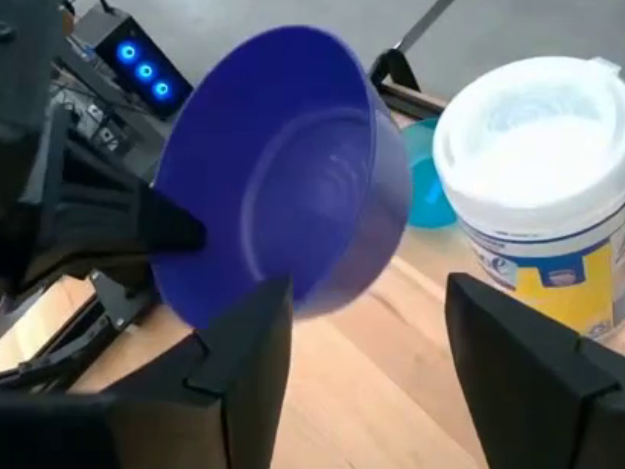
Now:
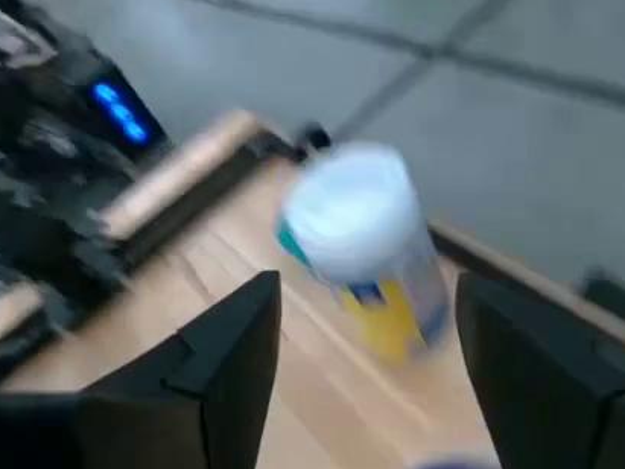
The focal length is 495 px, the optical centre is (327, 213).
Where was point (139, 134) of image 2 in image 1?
[166, 93]
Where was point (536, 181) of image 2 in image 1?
hidden
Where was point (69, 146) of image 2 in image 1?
[96, 112]
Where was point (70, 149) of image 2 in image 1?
[98, 115]
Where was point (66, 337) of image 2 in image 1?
[133, 332]
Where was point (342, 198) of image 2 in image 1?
[521, 134]
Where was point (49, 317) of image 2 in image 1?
[108, 311]
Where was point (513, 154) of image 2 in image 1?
hidden
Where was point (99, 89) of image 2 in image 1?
[121, 49]
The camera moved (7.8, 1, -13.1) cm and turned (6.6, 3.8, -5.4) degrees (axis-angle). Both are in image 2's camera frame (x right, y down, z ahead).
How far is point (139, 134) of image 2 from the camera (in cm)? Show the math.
In image 1: (166, 93)
Lens distortion: small
Without the rotation = (166, 93) rotated by (-6.6, -3.8, 5.4) degrees = (143, 134)
Disparity in x = 143 - 139 = 4 px, too small to triangulate
Depth: about 258.2 cm
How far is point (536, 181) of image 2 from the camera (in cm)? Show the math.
In image 1: hidden, so can't triangulate
Depth: about 166.1 cm
